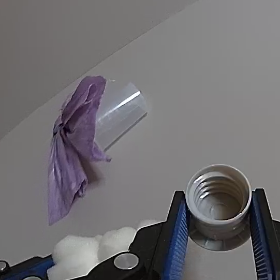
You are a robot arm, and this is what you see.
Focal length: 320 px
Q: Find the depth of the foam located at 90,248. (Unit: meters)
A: roughly 0.157 meters
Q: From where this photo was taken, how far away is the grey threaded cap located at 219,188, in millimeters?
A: roughly 119 millimeters
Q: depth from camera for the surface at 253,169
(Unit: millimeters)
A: roughly 200 millimeters
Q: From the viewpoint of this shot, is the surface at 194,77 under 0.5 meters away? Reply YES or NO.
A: YES
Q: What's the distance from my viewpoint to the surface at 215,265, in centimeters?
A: roughly 17.2 centimeters
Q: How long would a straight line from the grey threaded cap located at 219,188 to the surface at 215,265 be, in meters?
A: roughly 0.077 meters
